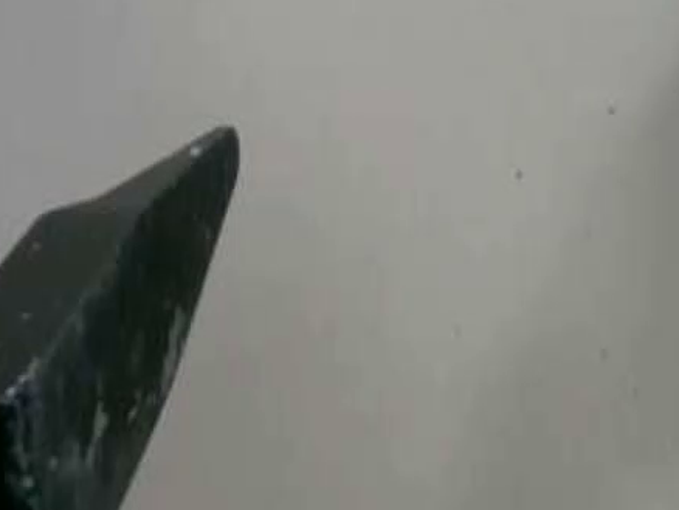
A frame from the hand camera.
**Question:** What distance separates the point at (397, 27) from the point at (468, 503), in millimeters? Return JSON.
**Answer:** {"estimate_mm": 276}

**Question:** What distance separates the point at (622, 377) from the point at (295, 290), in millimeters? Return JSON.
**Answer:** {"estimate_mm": 249}

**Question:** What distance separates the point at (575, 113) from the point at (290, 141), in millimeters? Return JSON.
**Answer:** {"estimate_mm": 209}

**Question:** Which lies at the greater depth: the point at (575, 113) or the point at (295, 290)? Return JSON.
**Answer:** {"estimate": "point at (295, 290)"}

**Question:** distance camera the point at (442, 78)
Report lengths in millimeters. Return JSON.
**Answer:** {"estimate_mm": 524}

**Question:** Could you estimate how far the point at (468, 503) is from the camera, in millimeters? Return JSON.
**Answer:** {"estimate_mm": 588}

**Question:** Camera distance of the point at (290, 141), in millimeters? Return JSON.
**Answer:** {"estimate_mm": 571}

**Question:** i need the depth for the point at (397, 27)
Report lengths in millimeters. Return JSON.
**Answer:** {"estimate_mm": 527}

